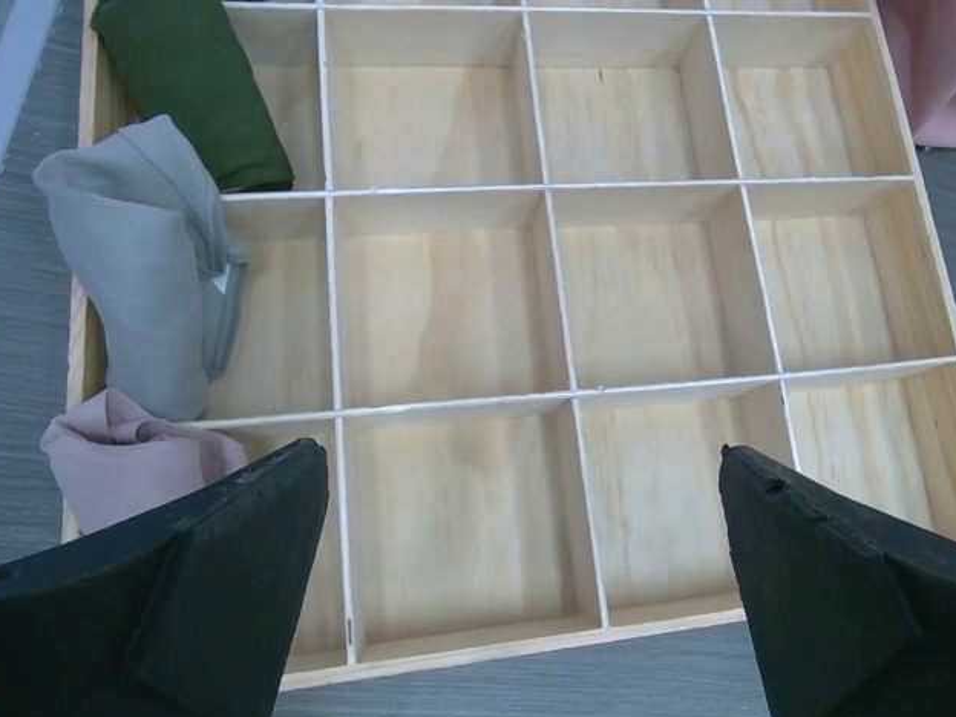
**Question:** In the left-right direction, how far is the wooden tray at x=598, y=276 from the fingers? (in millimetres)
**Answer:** 41 mm right

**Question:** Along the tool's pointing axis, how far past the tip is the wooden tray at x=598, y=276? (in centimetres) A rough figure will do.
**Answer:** 21 cm

